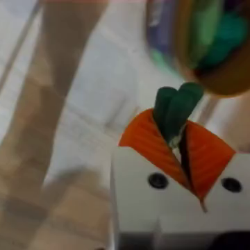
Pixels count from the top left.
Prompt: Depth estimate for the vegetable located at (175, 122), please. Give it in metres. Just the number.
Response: 0.150

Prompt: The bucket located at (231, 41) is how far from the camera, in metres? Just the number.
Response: 0.317

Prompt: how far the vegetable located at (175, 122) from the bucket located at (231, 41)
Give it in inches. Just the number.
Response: 8.5

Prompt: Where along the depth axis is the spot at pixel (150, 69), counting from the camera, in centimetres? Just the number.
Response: 32.8

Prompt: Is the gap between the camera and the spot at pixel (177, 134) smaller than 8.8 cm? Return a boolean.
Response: False

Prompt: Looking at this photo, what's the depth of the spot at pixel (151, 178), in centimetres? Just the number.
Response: 11.2

